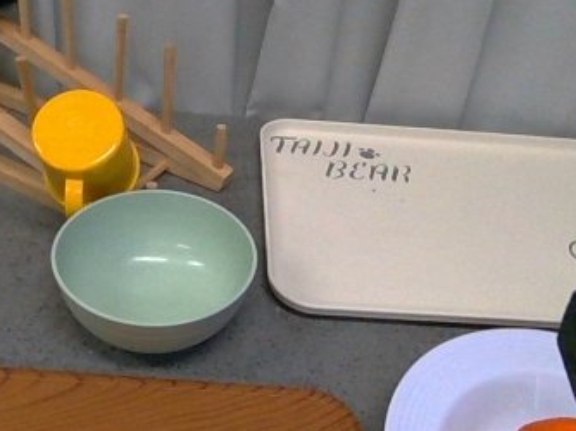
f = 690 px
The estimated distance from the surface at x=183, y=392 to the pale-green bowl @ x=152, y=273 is 4.5 inches.
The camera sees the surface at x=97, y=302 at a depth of 18.3 inches.
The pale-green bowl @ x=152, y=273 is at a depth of 20.0 inches.
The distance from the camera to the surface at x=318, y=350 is 19.1 inches.
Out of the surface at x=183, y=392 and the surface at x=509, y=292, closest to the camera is the surface at x=183, y=392.
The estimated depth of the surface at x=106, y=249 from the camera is 19.4 inches.
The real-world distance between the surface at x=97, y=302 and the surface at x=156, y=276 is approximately 2.1 inches.
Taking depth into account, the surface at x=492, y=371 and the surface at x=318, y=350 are 4.4 inches apart.
